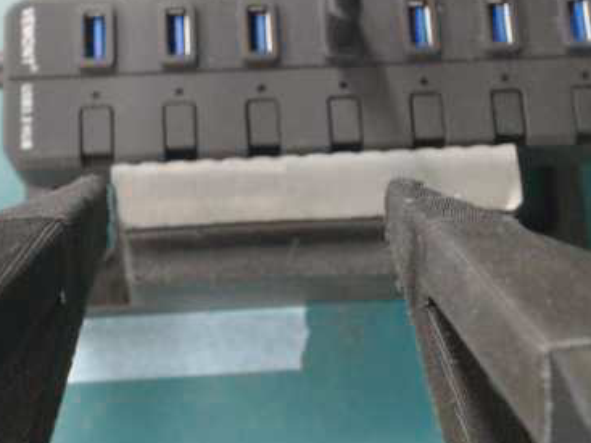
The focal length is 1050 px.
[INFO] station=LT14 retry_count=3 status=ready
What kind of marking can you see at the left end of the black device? It has white lettering printed sideways along its left end.
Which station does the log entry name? Station LT14
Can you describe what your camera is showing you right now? Two dark gripper fingers reach toward a black USB hub with a row of ports and buttons, with strips of whitish tape and a teal surface in view.
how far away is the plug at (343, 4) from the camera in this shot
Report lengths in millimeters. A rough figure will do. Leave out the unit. 247
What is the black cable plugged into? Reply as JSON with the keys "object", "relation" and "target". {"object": "black cable", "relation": "plugged into", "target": "USB hub"}
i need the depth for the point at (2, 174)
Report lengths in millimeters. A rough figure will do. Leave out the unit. 312
